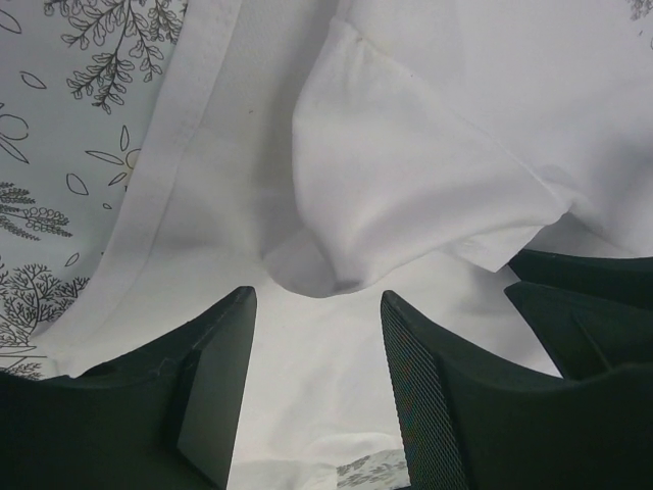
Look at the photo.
<question>Distance from the jaw tips to the white t-shirt at pixel 454,123 along the approach axis, in metres?</question>
<answer>Around 0.070 m forward.</answer>
<question>Sighting down the gripper, is the white t-shirt at pixel 454,123 within 0.03 m of that line?</question>
<answer>No.</answer>
